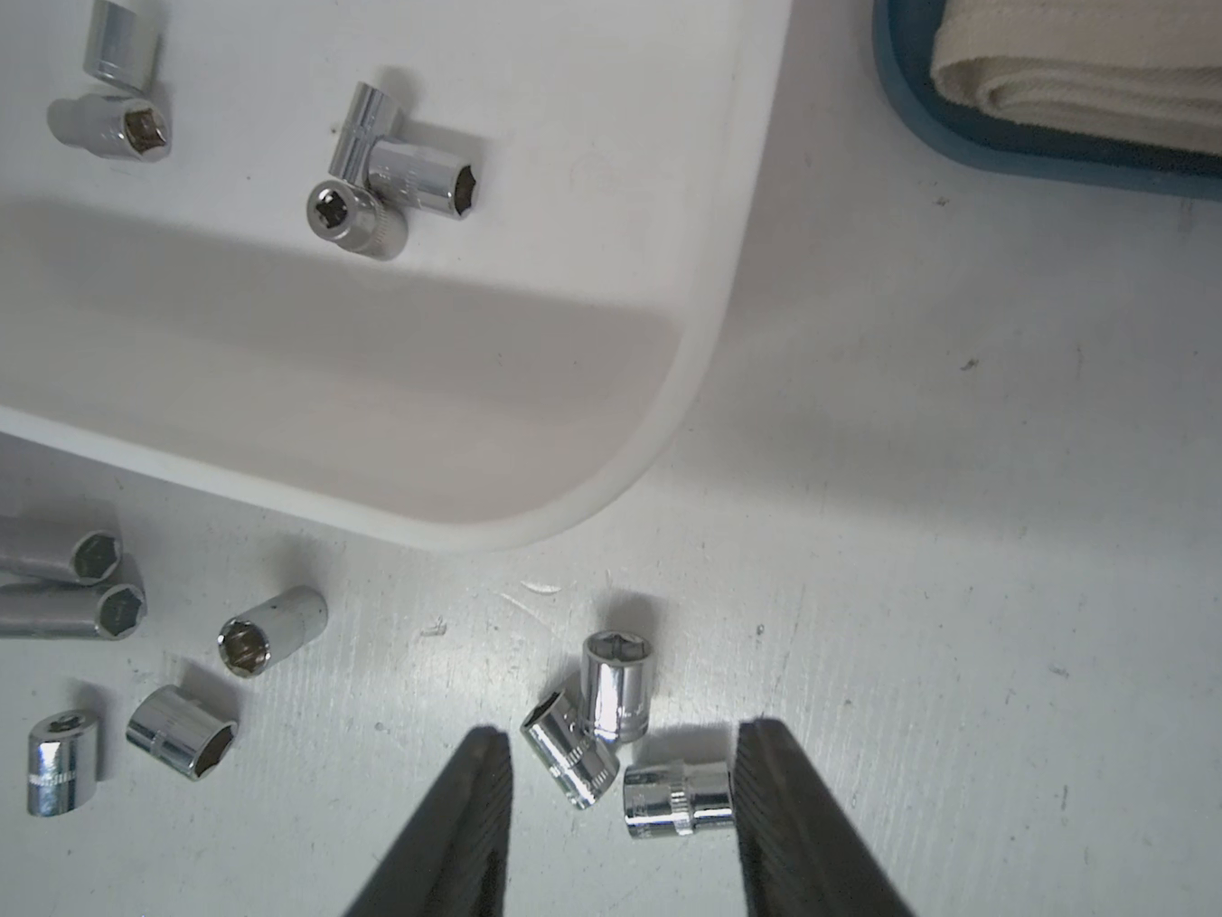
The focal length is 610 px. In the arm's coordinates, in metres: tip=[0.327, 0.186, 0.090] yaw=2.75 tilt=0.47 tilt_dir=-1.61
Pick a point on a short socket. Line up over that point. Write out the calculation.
Short socket: at (677, 799)
Spot straight below the gripper: (634, 578)
Error right in the picture ≈ 0.012 m
Error up in the picture ≈ -0.050 m
Picture right, in the arm's axes = (cos(yaw), sin(yaw)) = (cos(2.75), sin(2.75)) = (-0.924, 0.382)
Picture up, in the arm's axes = (-sin(yaw), cos(yaw)) = (-0.382, -0.924)
Move = error right × picture right + error up × picture up = 0.012 × (-0.924, 0.382) + (-0.050) × (-0.382, -0.924) = (0.008, 0.051) m
Target = tip + move = (0.327, 0.186) + (0.008, 0.051) = (0.335, 0.237) m
Distance to move = √(0.008² + 0.051²) = 0.052 m
Lined up before moving (within 0.02 m)? 0.052 ≥ 0.02, so no
